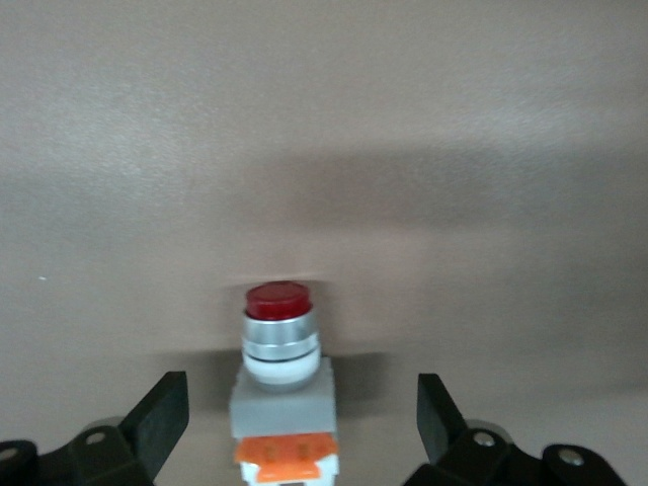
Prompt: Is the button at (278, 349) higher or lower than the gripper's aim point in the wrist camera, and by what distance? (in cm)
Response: up 2.9

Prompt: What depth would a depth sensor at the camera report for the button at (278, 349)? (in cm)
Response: 13.7

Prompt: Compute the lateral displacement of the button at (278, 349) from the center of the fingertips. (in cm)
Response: left 0.6

